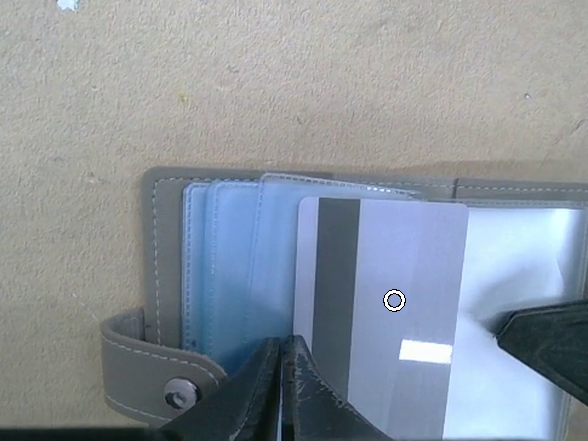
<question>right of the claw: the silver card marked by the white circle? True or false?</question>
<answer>true</answer>
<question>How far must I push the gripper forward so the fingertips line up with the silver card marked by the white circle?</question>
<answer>about 14 millimetres</answer>
